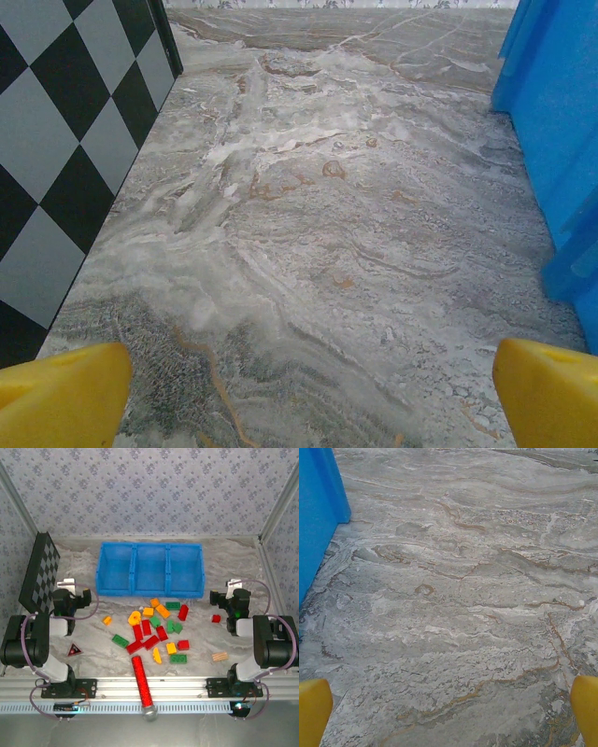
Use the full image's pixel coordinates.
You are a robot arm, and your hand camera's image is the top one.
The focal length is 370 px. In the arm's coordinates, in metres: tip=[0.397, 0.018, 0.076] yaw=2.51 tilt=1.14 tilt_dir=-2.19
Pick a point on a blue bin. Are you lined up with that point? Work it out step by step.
Blue bin: at (551, 112)
Where the gripper would land if lowered vertically: (311, 416)
Error right in the image ≈ 0.123 m
Error up in the image ≈ 0.131 m
Image right, in the arm's axes = (cos(yaw), sin(yaw)) = (cos(2.51), sin(2.51)) = (-0.807, 0.590)
Image up, in the arm's axes = (-sin(yaw), cos(yaw)) = (-0.590, -0.807)
Move = error right · image right + error up · image up = 0.123 · (-0.807, 0.590) + 0.131 · (-0.590, -0.807) = (-0.177, -0.033) m
Target = tip + move = (0.397, 0.018) + (-0.177, -0.033) = (0.220, -0.015) m
Length of the move = √((-0.177)² + (-0.033)²) = 0.180 m
Lined up (within 0.02 m)? 0.180 ≥ 0.02, so no
